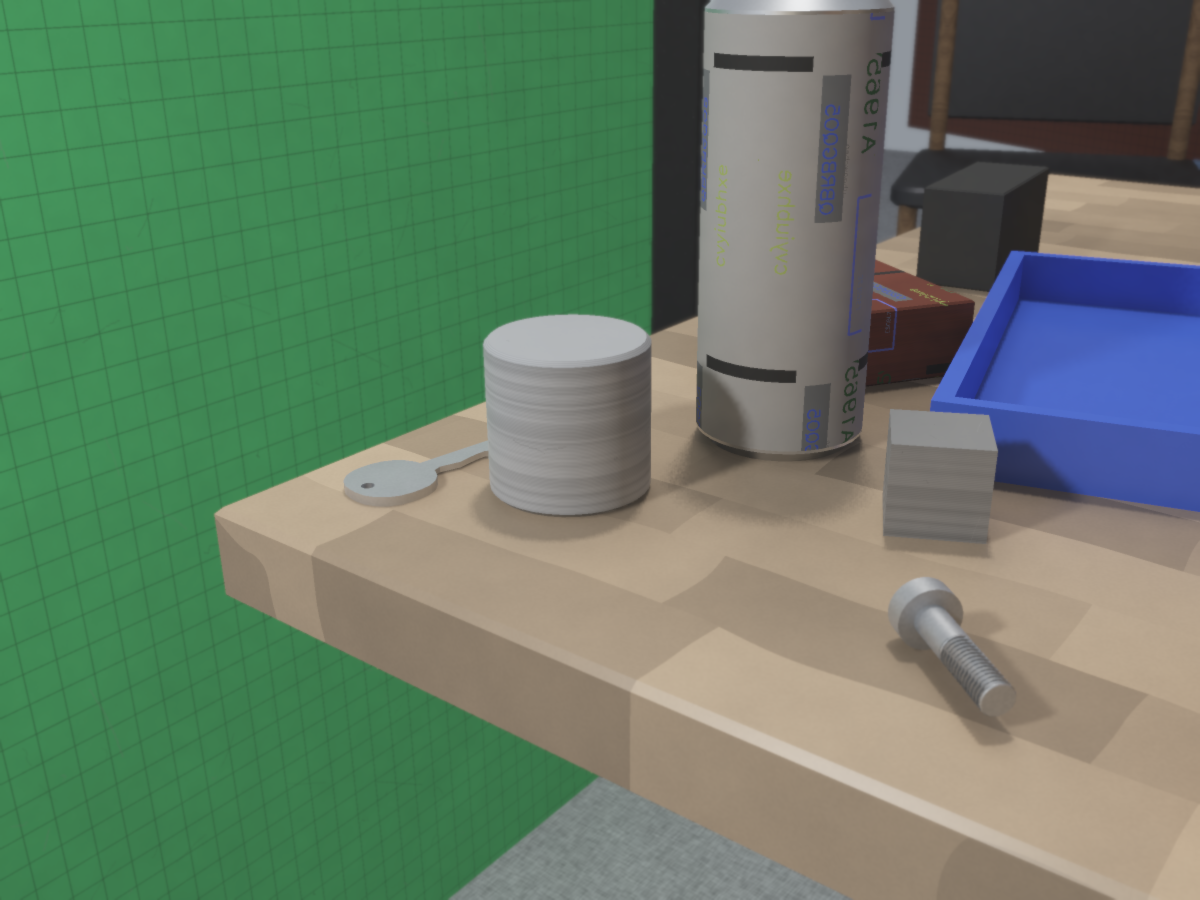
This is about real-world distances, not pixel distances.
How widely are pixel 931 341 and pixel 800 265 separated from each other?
0.111m

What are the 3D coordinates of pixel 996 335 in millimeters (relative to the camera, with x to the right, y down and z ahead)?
(149, -43, 452)

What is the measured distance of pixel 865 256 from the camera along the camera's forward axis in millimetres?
349

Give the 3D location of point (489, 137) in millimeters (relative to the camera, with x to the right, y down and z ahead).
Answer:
(-82, -232, 889)

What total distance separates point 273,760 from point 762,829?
0.686 meters

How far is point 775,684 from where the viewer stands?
0.838 feet

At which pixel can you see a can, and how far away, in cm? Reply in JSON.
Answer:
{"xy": [789, 221], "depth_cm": 33.6}

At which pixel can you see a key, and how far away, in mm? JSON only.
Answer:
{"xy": [405, 477], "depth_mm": 352}

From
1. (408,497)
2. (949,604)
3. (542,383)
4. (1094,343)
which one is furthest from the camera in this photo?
(1094,343)

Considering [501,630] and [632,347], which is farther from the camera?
[632,347]

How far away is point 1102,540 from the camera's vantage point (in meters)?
0.316

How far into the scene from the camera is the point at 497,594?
11.53 inches

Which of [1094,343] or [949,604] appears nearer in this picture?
[949,604]

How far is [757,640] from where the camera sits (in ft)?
0.892

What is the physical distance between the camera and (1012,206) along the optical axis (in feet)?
1.795

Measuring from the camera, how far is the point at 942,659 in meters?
0.252

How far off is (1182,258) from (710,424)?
359 millimetres

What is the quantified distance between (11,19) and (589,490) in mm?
460

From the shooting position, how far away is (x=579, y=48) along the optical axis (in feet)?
3.104
